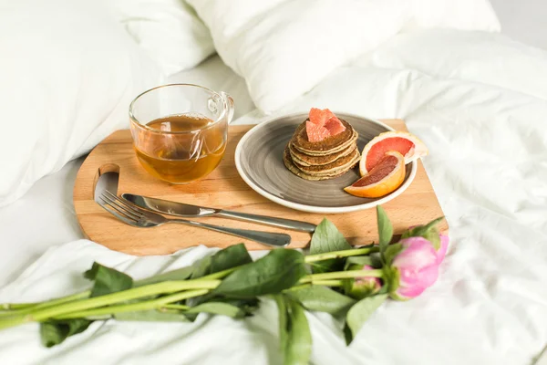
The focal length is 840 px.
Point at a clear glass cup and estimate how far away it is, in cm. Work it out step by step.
Pixel: (180, 130)
Edge pixels: (136, 152), (232, 103)
Span in the image = sqrt((232 - 136)**2 + (152 - 103)**2) = 108 px
Real span ~ 11.7 cm
Depth = focal length * real span / span in the image = 840 * 11.7 / 108 = 91.0 cm
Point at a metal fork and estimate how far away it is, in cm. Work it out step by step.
Pixel: (159, 220)
Edge pixels: (97, 202), (290, 242)
Span in the image = sqrt((290 - 97)**2 + (242 - 202)**2) = 197 px
Real span ~ 20.3 cm
Depth = focal length * real span / span in the image = 840 * 20.3 / 197 = 86.6 cm
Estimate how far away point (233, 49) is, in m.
1.12
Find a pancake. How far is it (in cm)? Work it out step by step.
Pixel: (318, 159)
Edge pixels: (292, 158), (356, 147)
Span in the image = sqrt((356 - 292)**2 + (158 - 147)**2) = 65 px
Real span ~ 7.1 cm
Depth = focal length * real span / span in the image = 840 * 7.1 / 65 = 91.8 cm
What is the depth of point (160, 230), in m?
0.86
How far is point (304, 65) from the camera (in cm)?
106.5
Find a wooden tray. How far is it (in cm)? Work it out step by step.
Pixel: (227, 199)
Edge pixels: (74, 199), (440, 213)
Span in the image = sqrt((440 - 74)**2 + (213 - 199)**2) = 366 px
Real span ~ 39.0 cm
Depth = focal length * real span / span in the image = 840 * 39.0 / 366 = 89.5 cm
